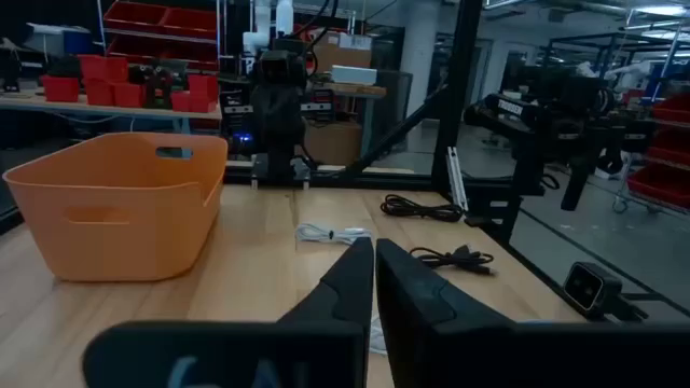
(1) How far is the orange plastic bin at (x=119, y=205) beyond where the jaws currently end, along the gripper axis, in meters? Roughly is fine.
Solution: About 0.23 meters.
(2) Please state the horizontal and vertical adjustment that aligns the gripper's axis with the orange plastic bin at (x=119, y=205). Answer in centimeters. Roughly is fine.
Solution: Left: 24 centimeters, then down: 7 centimeters.
